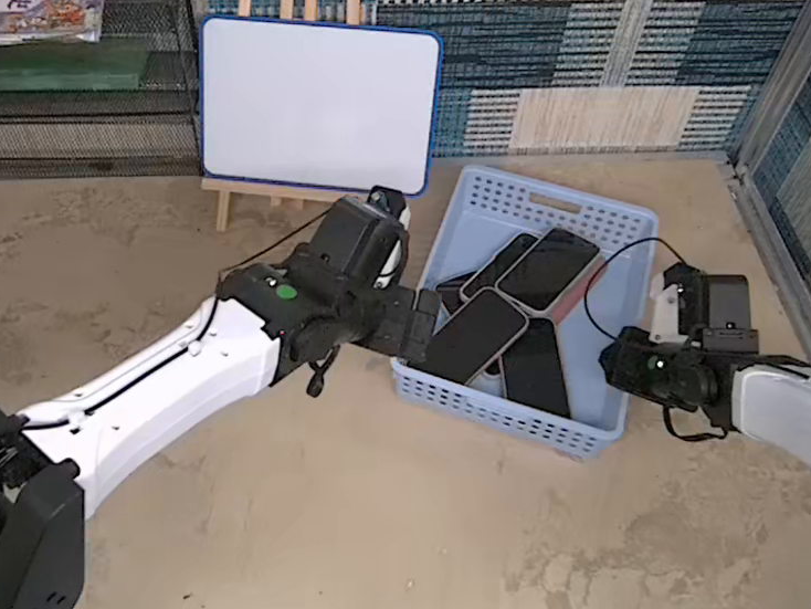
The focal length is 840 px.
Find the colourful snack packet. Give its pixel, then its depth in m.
(63, 3), 0.858 m
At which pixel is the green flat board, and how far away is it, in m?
(122, 64), 1.029 m
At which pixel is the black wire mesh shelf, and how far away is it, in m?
(123, 105), 1.170 m
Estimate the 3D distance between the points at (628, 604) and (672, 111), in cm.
69.9
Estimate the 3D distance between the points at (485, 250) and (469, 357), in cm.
17.4
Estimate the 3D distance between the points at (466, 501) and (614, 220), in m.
0.420
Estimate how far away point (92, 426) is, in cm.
49.5
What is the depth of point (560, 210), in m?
1.106
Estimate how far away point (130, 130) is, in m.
1.214
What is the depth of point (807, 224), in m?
1.135
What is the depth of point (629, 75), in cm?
116.7
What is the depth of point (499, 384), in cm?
98.8
